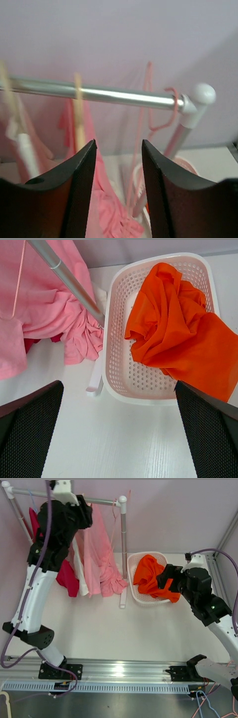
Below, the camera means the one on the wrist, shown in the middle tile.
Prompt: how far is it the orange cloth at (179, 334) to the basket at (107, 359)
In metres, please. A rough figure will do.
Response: roughly 0.16 m

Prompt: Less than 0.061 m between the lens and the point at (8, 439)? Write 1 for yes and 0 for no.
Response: 0

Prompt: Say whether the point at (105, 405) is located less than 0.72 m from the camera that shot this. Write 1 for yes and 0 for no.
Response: 1

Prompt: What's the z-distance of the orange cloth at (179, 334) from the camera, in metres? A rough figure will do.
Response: roughly 0.37 m

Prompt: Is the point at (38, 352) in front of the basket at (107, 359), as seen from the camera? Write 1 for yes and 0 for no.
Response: 0

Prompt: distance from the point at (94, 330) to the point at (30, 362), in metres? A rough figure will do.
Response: roughly 0.25 m

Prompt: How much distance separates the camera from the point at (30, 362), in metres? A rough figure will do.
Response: roughly 0.61 m

